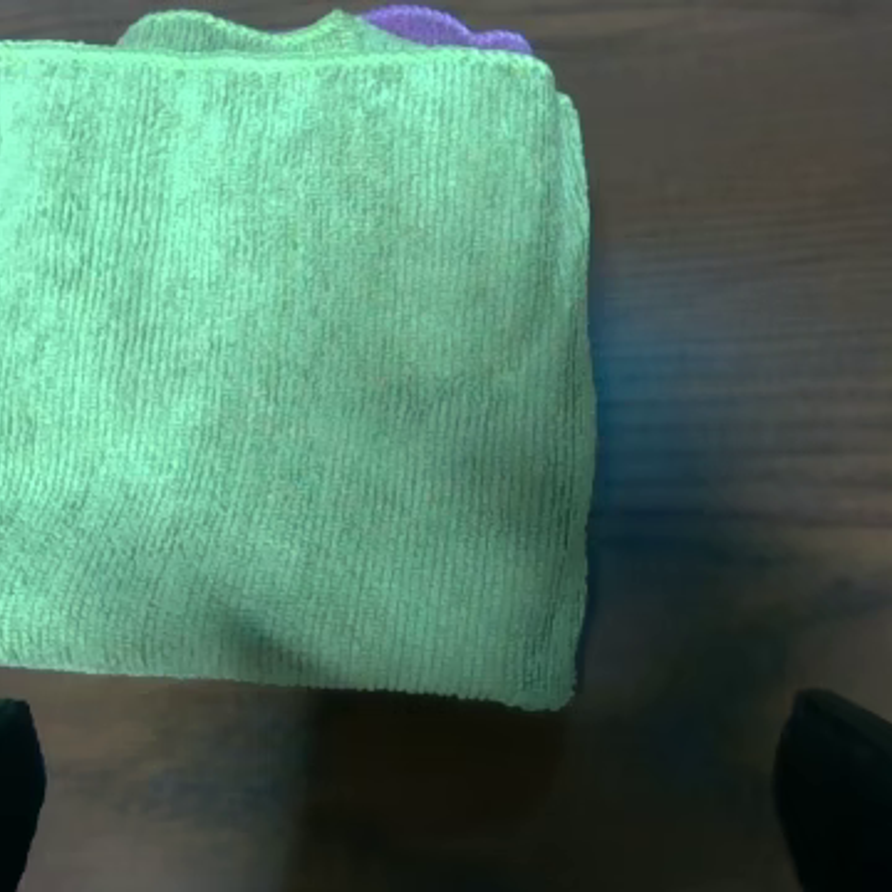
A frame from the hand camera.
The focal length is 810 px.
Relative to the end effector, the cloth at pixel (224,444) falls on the left.
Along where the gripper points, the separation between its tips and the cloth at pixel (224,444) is 72 mm.
